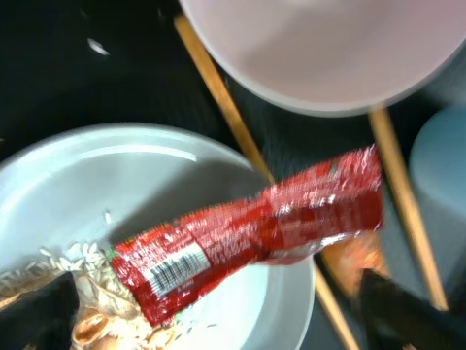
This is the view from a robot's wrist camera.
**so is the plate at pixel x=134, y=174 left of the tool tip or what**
yes

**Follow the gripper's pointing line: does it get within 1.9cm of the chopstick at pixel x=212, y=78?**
no

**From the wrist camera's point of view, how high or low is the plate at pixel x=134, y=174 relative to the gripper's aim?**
0.2cm up

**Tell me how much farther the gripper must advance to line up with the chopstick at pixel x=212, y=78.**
9.3cm

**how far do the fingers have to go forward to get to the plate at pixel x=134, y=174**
7.3cm

